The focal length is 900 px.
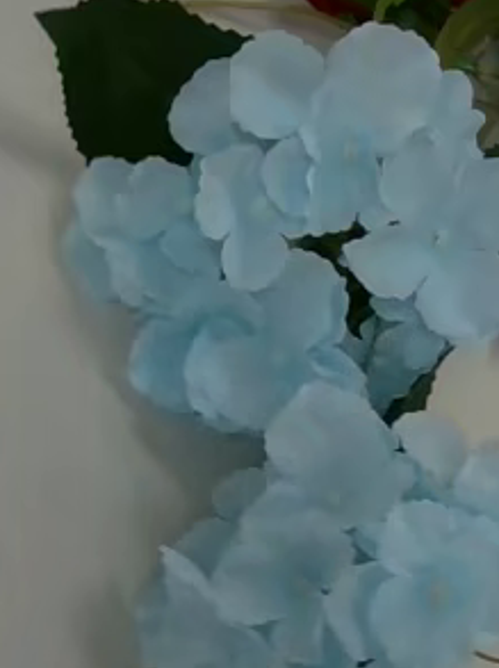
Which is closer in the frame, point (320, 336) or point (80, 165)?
point (320, 336)

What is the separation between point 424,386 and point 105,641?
0.474ft

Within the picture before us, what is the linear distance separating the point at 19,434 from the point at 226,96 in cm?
13.0

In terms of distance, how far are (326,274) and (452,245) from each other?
0.041 meters

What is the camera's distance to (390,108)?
27.8 centimetres

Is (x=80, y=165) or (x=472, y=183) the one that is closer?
(x=472, y=183)

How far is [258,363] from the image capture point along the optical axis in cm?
30.9

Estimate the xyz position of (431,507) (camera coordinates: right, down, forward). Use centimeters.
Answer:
(5.3, 5.1, 26.1)

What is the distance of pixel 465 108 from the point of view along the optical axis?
0.303 metres

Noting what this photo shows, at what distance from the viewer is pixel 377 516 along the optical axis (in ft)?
0.861

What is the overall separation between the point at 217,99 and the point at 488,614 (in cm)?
17.5

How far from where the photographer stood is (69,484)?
30.8 cm

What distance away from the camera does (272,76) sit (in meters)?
0.276

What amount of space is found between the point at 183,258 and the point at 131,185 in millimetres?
29

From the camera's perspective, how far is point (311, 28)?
38.9cm

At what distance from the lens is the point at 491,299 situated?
0.296m

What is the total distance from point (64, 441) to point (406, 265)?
130 mm

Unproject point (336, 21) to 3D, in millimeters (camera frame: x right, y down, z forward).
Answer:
(37, -132, 393)

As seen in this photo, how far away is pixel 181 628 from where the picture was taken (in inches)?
11.36

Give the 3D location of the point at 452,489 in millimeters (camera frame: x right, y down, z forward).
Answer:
(61, 47, 268)
